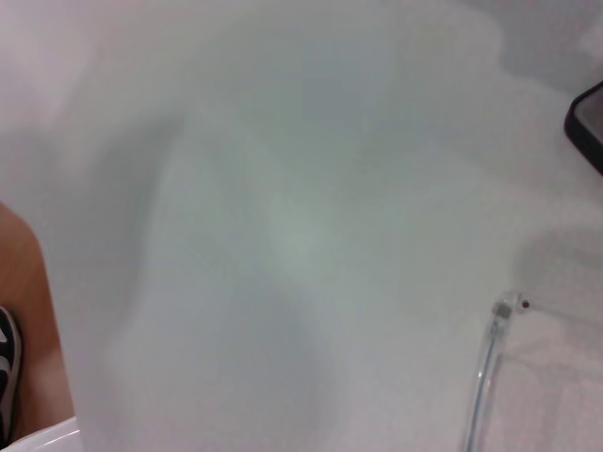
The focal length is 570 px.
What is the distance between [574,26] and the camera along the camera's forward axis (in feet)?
0.87

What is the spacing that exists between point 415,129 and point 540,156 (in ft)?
0.18

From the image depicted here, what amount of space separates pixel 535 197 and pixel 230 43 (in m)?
0.17

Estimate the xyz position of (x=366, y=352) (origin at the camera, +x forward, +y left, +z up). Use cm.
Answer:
(23.6, -2.4, -5.2)

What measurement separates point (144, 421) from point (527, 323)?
16.2 cm

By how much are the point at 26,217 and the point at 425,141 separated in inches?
7.77

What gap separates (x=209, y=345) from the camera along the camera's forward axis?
0.818 feet

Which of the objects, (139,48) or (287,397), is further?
(139,48)

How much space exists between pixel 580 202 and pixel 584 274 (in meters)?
0.03

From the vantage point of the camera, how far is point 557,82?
259 millimetres

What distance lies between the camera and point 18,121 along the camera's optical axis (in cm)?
30.4

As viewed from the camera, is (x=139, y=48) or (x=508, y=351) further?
(x=139, y=48)

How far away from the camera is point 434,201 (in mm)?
254

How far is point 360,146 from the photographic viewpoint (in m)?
0.27

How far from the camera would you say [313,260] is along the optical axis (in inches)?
10.04

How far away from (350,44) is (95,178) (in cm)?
14.4

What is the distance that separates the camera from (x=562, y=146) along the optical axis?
25.0cm

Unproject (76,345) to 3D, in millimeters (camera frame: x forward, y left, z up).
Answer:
(258, 104, -53)

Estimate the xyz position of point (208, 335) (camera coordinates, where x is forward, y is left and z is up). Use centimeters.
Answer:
(25.1, 4.4, -4.7)

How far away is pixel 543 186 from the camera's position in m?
0.24
